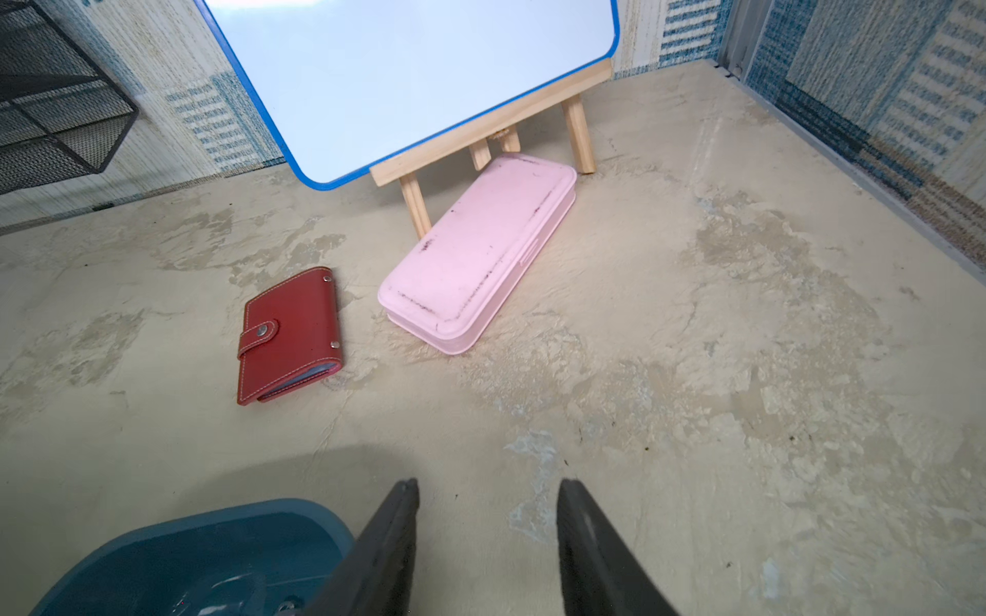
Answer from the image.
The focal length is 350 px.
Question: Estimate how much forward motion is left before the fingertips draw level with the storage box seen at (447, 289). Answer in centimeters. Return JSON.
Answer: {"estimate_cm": 18.0}

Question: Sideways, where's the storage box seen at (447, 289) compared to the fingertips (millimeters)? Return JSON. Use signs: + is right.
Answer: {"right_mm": -33}

